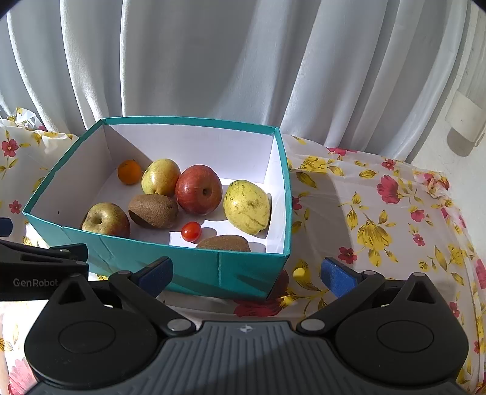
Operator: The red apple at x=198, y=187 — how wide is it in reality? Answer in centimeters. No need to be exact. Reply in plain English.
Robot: Side to side, the width of the red apple at x=198, y=187 is about 6 cm.
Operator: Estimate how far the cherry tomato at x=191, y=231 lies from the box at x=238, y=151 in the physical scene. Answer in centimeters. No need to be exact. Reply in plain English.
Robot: Straight-line distance, the box at x=238, y=151 to the cherry tomato at x=191, y=231: 14 cm.
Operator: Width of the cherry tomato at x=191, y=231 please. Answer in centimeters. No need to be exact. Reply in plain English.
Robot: From the image, the width of the cherry tomato at x=191, y=231 is estimated at 3 cm.
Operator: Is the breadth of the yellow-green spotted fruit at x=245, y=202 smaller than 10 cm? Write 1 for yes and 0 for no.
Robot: 1
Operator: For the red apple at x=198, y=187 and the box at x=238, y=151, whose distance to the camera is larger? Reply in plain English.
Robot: Seen from the camera, of the red apple at x=198, y=187 and the box at x=238, y=151 the further one is the box.
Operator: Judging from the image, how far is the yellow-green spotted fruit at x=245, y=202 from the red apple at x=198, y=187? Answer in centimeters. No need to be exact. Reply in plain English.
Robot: Taking depth into account, the yellow-green spotted fruit at x=245, y=202 and the red apple at x=198, y=187 are 7 cm apart.
